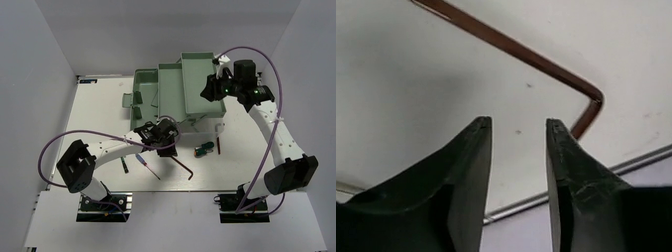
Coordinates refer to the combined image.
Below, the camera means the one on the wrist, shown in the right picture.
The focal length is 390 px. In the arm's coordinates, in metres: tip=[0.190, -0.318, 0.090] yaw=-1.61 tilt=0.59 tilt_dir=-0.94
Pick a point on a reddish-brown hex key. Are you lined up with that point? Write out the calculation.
Reddish-brown hex key: pixel (511, 44)
Where the gripper would land: (457, 50)
Offset right in the picture ≈ 0.029 m
Offset up in the picture ≈ -0.002 m
Picture right, in the arm's axes = (cos(yaw), sin(yaw)) = (cos(-1.61), sin(-1.61)) = (-0.039, -0.999)
Picture up, in the arm's axes = (-sin(yaw), cos(yaw)) = (0.999, -0.039)
Move = offset right · picture right + offset up · picture up = 0.029 · (-0.039, -0.999) + (-0.002) · (0.999, -0.039) = (-0.003, -0.029) m
Goal = tip + move = (0.190, -0.318) + (-0.003, -0.029) = (0.187, -0.347) m
Length of the move = √((-0.003)² + (-0.029)²) = 0.029 m
Lined up (within 0.02 m)? 0.029 ≥ 0.02, so no
